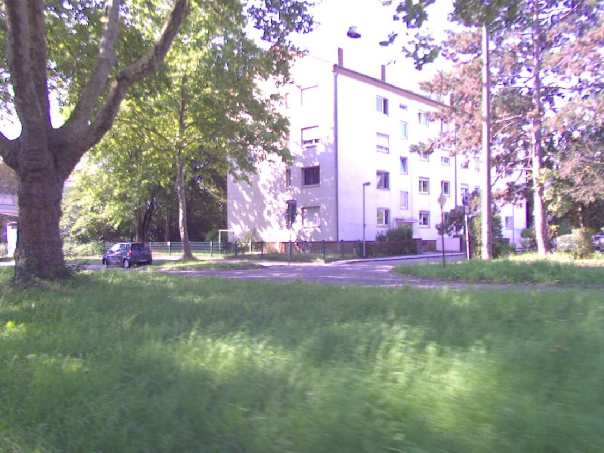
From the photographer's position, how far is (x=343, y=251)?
32.7 meters

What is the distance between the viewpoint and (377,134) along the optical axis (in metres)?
41.2

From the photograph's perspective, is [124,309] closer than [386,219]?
Yes

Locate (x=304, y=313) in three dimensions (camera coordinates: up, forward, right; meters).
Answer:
(-1.15, 7.41, 0.02)

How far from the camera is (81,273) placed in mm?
11270

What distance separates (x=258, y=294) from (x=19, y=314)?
3.80 meters

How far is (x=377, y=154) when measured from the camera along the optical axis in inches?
1619

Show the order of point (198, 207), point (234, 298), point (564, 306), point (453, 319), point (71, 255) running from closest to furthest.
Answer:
1. point (453, 319)
2. point (564, 306)
3. point (234, 298)
4. point (71, 255)
5. point (198, 207)

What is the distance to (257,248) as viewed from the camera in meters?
41.8

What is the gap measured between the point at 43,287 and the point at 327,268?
17.7 metres

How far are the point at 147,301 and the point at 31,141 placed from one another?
13.4 feet

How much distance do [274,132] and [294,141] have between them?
5370 millimetres

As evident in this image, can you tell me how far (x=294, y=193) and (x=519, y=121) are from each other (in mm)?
16865

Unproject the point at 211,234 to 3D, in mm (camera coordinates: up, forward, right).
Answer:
(-752, 51706, -8704)

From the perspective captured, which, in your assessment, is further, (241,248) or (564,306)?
(241,248)

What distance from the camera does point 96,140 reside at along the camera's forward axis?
11.2 metres

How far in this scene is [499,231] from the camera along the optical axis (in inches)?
1104

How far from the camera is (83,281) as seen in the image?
1090 cm

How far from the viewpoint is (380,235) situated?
38.4 meters

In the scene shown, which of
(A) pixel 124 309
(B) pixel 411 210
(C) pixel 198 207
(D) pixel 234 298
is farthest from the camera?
(C) pixel 198 207

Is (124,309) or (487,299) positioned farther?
(124,309)

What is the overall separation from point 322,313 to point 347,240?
30.7m

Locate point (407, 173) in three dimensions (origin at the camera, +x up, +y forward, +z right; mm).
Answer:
(4101, 44351, 8482)
